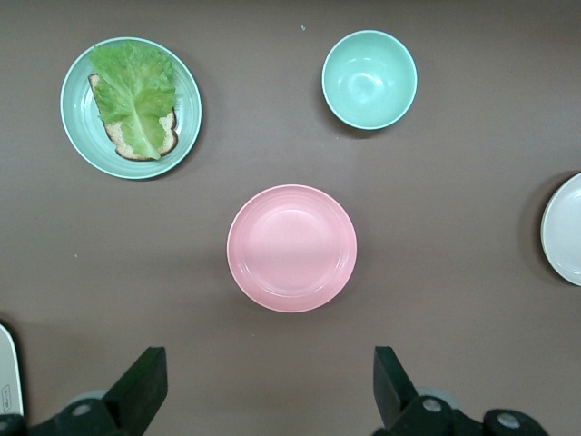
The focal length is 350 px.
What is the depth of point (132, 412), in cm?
11.8
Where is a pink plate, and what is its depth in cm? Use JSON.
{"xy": [291, 250], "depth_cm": 55.9}
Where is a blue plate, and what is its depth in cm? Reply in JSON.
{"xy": [79, 113], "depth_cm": 51.4}
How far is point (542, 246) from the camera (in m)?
0.562
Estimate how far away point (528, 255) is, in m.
0.581
